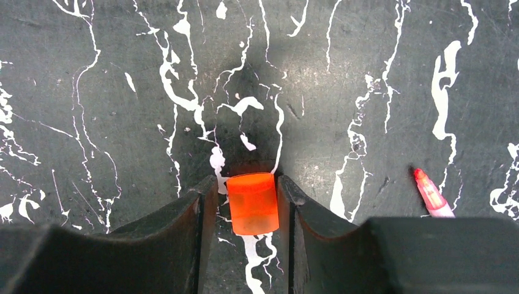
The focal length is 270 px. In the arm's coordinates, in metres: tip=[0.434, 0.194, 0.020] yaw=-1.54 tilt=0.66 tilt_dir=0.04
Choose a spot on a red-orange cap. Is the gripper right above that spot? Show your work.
Red-orange cap: pixel (251, 204)
Where the gripper would land: (245, 181)
Gap right in the picture ≈ 0.004 m
Gap up in the picture ≈ -0.011 m
Picture right, in the arm's axes = (cos(yaw), sin(yaw)) = (cos(-1.54), sin(-1.54)) = (0.031, -1.000)
Picture up, in the arm's axes = (-sin(yaw), cos(yaw)) = (1.000, 0.031)
Move = gap right * picture right + gap up * picture up = 0.004 * (0.031, -1.000) + (-0.011) * (1.000, 0.031) = (-0.011, -0.004) m
Target = tip + move = (0.434, 0.194) + (-0.011, -0.004) = (0.423, 0.190) m
Length of the move = sqrt((-0.011)^2 + (-0.004)^2) = 0.012 m
Lined up (within 0.02 m)? 0.012 < 0.02, so yes
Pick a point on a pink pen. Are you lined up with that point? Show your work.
Pink pen: pixel (432, 196)
Where the gripper would land: (245, 181)
Gap right in the picture ≈ 0.107 m
Gap up in the picture ≈ -0.009 m
Picture right, in the arm's axes = (cos(yaw), sin(yaw)) = (cos(-1.54), sin(-1.54)) = (0.031, -1.000)
Picture up, in the arm's axes = (-sin(yaw), cos(yaw)) = (1.000, 0.031)
Move = gap right * picture right + gap up * picture up = 0.107 * (0.031, -1.000) + (-0.009) * (1.000, 0.031) = (-0.006, -0.107) m
Target = tip + move = (0.434, 0.194) + (-0.006, -0.107) = (0.428, 0.087) m
Length of the move = sqrt((-0.006)^2 + (-0.107)^2) = 0.107 m
Lined up (within 0.02 m)? 0.107 >= 0.02, so no
